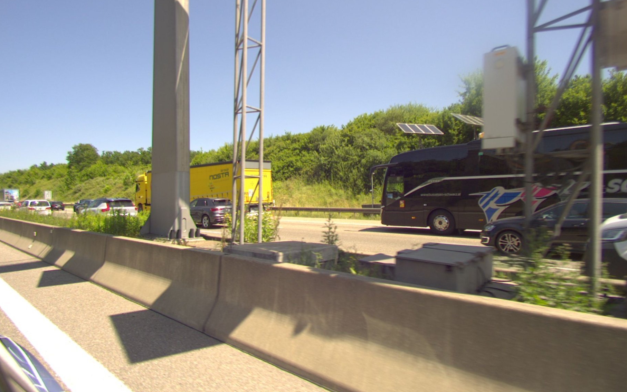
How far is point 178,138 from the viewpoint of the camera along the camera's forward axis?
6207 millimetres

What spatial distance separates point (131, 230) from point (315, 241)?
6509mm

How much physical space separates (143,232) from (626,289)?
26.0 ft

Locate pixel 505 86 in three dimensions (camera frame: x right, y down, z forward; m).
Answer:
(1.50, -0.83, 2.73)

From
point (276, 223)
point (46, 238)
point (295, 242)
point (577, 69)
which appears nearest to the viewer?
point (577, 69)

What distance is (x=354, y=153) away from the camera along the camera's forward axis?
3216cm

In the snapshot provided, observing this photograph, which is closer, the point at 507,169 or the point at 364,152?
the point at 507,169

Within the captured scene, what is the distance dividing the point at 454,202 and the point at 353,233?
4.16m

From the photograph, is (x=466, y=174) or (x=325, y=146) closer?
(x=466, y=174)

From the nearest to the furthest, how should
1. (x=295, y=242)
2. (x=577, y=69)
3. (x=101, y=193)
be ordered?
(x=577, y=69), (x=295, y=242), (x=101, y=193)

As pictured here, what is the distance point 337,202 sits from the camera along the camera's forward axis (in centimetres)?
2957

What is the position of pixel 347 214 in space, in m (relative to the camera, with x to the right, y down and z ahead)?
(2.38, 1.30, 24.72)

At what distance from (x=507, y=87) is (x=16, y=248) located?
506 inches

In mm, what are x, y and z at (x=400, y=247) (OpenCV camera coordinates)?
(2675, 1540, 10716)

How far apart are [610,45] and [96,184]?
9077 centimetres

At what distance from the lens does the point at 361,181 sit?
2955cm

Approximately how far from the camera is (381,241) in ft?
39.2

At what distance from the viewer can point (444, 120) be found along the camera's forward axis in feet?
92.1

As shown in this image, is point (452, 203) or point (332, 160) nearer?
point (452, 203)

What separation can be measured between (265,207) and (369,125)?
31003 mm

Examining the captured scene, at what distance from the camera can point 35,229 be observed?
9.37 m

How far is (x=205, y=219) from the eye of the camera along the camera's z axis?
17589mm

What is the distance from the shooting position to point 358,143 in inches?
1287
